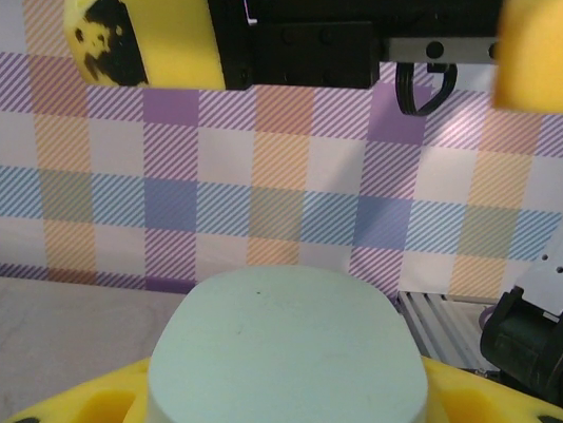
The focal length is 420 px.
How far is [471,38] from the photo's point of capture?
133mm

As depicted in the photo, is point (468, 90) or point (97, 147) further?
point (97, 147)

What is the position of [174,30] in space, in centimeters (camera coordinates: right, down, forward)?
(-3.3, -5.5, 12.6)

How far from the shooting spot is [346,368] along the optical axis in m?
0.06

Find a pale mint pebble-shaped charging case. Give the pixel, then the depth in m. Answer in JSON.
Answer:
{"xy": [288, 363], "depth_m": 0.061}

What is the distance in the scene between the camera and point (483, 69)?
61.4 centimetres

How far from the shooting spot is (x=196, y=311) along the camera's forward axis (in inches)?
2.87

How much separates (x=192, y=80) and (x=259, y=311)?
0.301ft

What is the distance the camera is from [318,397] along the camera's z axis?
5.5 centimetres

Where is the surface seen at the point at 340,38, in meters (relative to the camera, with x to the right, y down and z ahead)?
(0.020, -0.060, 0.144)

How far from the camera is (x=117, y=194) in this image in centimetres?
68.7

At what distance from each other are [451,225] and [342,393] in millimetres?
685

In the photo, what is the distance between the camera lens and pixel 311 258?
2.318ft

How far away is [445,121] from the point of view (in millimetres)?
639

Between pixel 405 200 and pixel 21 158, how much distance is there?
63.2 cm

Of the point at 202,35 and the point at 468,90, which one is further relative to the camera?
the point at 468,90

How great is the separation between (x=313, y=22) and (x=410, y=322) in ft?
1.82

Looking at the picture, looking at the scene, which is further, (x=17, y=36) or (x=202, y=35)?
(x=17, y=36)
